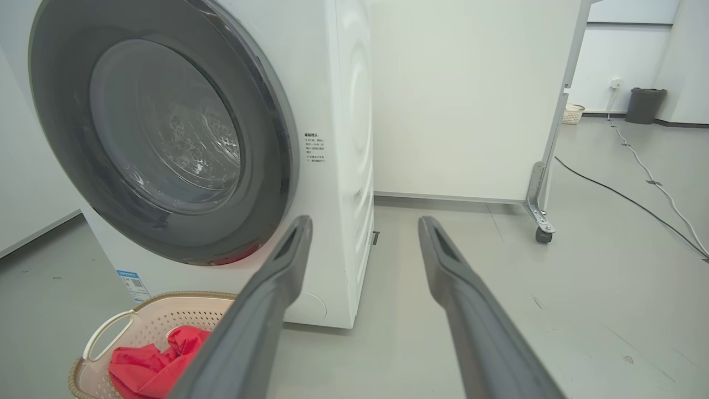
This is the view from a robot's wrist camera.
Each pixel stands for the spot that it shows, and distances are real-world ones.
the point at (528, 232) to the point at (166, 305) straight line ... 1076mm
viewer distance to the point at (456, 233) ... 953mm
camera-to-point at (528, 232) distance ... 929mm
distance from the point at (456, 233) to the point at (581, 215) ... 509mm
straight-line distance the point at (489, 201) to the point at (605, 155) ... 1180mm
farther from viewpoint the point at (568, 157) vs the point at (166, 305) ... the point at (568, 157)
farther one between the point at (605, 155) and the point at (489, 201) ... the point at (605, 155)
